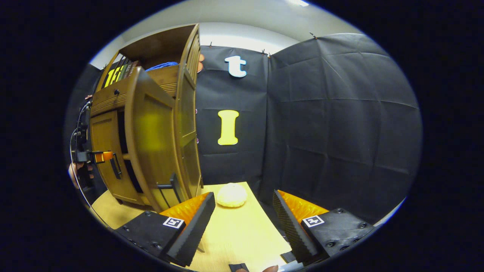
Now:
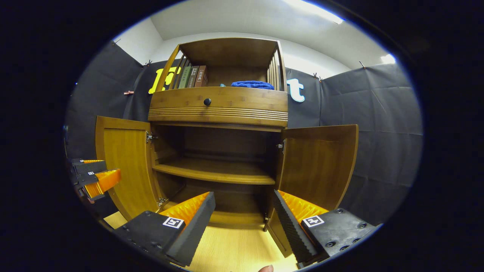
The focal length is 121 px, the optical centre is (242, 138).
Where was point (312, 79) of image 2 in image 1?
[259, 55]
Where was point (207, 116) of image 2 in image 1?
[117, 103]
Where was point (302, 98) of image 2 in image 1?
[243, 73]
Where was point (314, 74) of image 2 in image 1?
[262, 51]
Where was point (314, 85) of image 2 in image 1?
[261, 60]
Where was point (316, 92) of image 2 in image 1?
[262, 67]
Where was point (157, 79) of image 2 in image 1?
[108, 80]
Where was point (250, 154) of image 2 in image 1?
hidden
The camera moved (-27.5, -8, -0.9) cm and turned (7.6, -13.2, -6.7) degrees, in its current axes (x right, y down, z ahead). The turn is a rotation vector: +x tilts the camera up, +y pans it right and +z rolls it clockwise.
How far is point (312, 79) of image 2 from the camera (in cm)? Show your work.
Same point in image 1: (259, 55)
Lens distortion: too large to triangulate
Depth by eye: about 108.5 cm
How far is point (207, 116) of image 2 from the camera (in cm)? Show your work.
Same point in image 1: (117, 103)
Lens distortion: too large to triangulate
Depth by eye: about 37.9 cm
